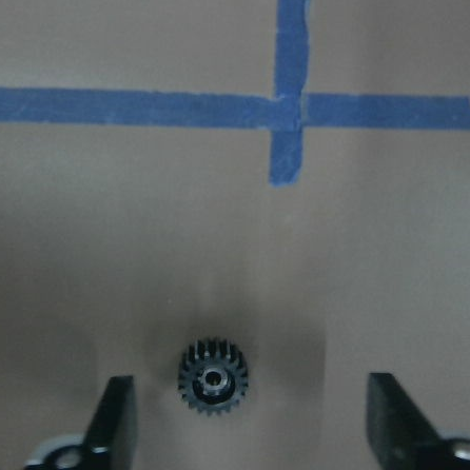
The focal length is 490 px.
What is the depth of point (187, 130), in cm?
14.4
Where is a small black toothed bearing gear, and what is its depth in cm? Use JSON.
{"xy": [212, 369], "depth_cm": 15.3}
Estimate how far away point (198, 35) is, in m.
0.139
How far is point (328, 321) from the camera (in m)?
0.158
